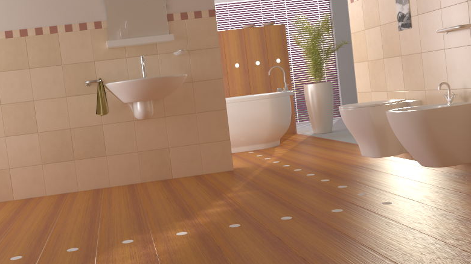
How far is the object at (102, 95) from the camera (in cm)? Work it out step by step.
Edges: (100, 78), (100, 116)
Physical span ≈ 30.3 cm
Apparent span = 116 − 78 = 38 px
Focal length ≈ 540 px
Distance = focal length × physical span ÷ apparent span = 540 × 30.3 ÷ 38 = 430.6 cm
